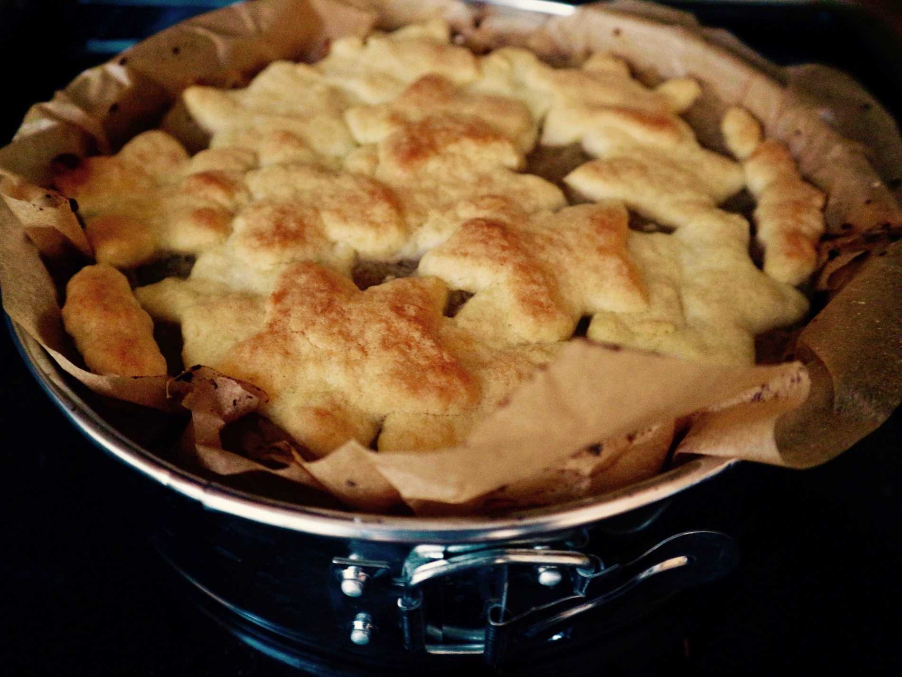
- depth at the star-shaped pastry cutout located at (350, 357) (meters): 0.345
